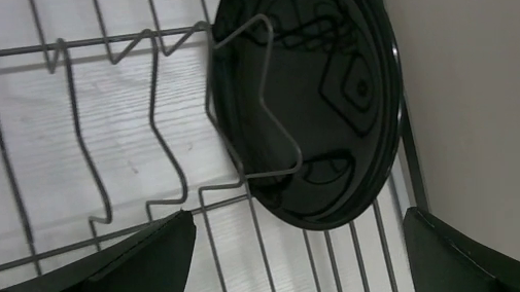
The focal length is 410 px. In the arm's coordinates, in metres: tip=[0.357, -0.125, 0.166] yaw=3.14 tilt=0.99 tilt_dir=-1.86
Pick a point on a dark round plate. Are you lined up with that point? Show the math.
Dark round plate: pixel (330, 88)
Spot straight below the gripper: (226, 203)
Error right in the picture ≈ 0.029 m
Error up in the picture ≈ 0.056 m
Picture right, in the arm's axes = (cos(yaw), sin(yaw)) = (cos(3.14), sin(3.14)) = (-1.000, 0.002)
Picture up, in the arm's axes = (-sin(yaw), cos(yaw)) = (-0.002, -1.000)
Move = error right × picture right + error up × picture up = 0.029 × (-1.000, 0.002) + 0.056 × (-0.002, -1.000) = (-0.029, -0.056) m
Goal = tip + move = (0.357, -0.125) + (-0.029, -0.056) = (0.328, -0.181) m
Length of the move = √((-0.029)² + (-0.056)²) = 0.063 m
Lined up (within 0.02 m)? 0.063 ≥ 0.02, so no
